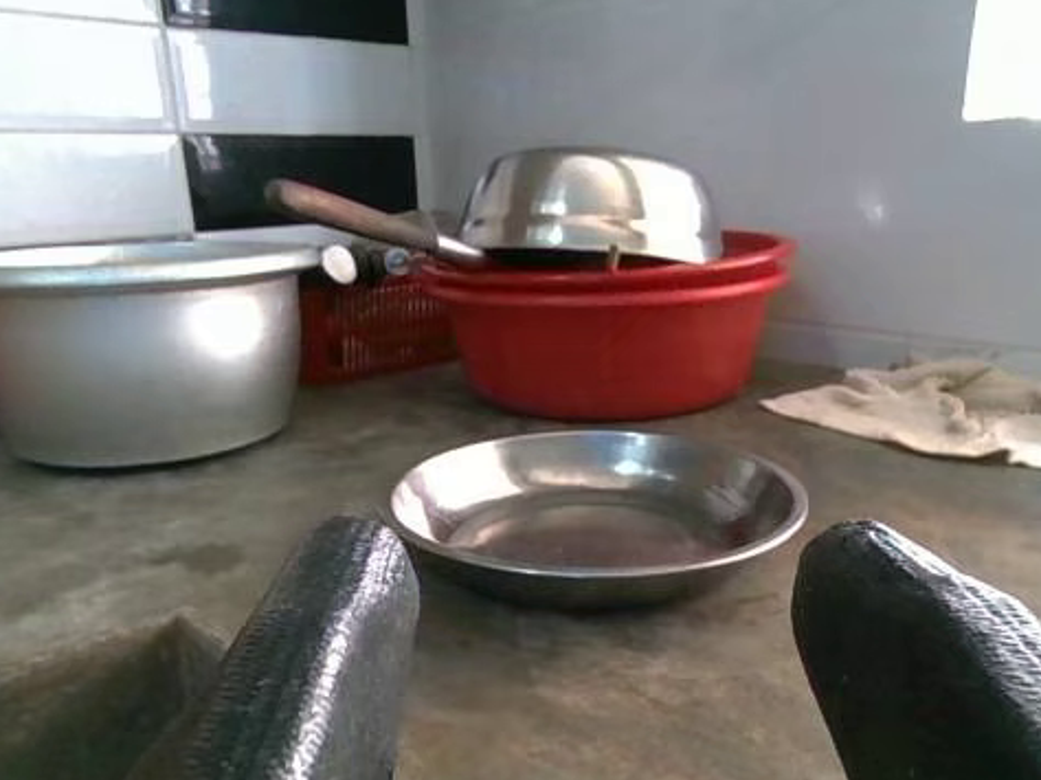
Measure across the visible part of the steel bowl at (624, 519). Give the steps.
True size ≈ 17.4 cm
Edge pixels: (392, 519), (802, 519)
Size in the image = 802 − 392 = 410 px
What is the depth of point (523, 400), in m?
0.631
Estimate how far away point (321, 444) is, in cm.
58.5
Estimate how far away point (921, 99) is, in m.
0.655
